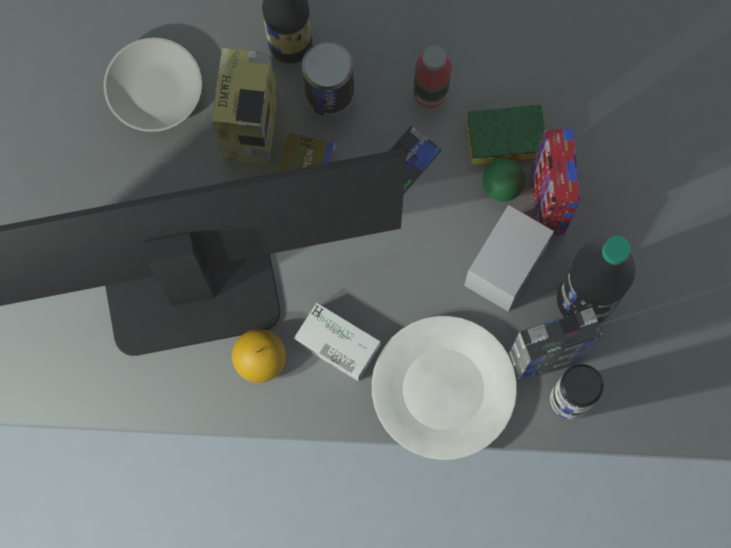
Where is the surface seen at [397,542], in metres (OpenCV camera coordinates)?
(0.057, 0.476, 3.081)

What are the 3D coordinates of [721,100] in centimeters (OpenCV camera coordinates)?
(47.9, -23.3, 234.0)

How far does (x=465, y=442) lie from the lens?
2.232 metres

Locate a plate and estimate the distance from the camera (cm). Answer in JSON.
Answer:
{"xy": [444, 387], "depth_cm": 225.7}

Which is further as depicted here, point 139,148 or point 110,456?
point 110,456

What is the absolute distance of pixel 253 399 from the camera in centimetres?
225.9

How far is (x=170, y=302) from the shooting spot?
225.1cm

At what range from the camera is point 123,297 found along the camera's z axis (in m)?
2.277

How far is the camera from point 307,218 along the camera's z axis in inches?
81.27

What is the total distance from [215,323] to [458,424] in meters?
0.341

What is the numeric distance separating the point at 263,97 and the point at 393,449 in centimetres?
111.0

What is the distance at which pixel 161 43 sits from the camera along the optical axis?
7.652 feet

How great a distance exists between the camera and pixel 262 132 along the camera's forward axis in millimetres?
2177

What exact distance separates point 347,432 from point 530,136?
1.502 ft

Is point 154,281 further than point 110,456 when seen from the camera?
No

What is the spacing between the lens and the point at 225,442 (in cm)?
311.8

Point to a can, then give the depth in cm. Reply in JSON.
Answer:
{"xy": [328, 78], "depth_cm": 222.0}

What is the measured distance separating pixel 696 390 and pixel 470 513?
90.8 cm
